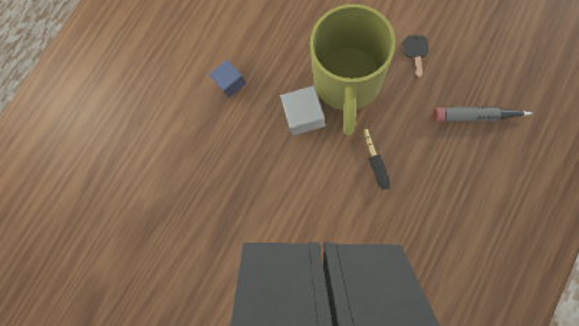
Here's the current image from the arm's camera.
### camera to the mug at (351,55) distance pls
0.422 m

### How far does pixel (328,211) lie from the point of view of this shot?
0.406 m

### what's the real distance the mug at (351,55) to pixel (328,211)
0.170 m

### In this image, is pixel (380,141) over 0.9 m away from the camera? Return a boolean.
false

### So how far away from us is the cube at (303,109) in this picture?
0.386 m

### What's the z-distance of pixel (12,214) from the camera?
0.439 m

